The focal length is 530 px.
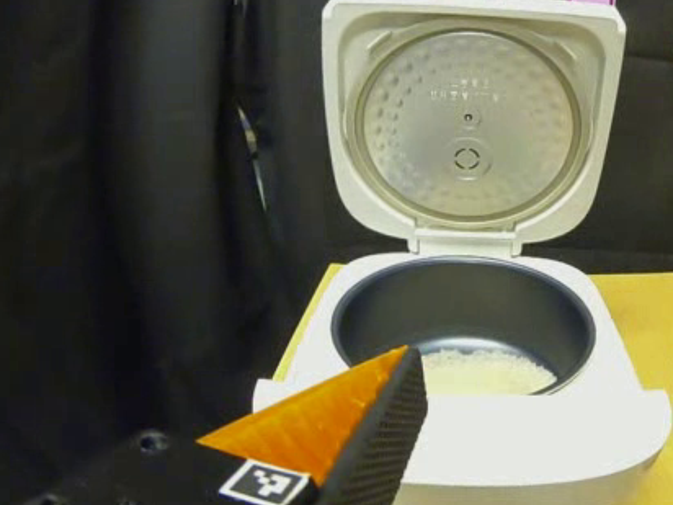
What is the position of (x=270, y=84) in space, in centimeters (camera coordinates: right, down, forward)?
(-10.6, -25.8, 71.2)

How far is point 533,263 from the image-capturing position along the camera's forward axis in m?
0.432

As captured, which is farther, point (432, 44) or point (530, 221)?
point (530, 221)

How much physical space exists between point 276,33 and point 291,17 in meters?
0.032

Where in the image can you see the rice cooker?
[479, 468]

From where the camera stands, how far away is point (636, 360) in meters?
0.506

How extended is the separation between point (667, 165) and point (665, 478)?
0.520 meters

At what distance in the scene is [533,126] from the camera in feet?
1.177

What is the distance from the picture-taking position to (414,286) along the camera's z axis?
45.1 cm

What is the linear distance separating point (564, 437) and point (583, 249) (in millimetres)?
601

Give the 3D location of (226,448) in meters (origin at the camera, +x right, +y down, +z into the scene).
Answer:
(-0.028, 0.049, 0.108)

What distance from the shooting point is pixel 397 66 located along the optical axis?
0.357 metres

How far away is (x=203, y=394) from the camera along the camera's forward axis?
2.803 feet

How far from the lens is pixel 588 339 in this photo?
33.1 cm

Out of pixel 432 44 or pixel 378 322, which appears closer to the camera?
pixel 432 44

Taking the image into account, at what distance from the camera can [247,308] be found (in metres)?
0.869

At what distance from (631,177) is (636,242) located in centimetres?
13.0

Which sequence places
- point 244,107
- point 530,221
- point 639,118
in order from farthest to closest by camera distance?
1. point 244,107
2. point 639,118
3. point 530,221
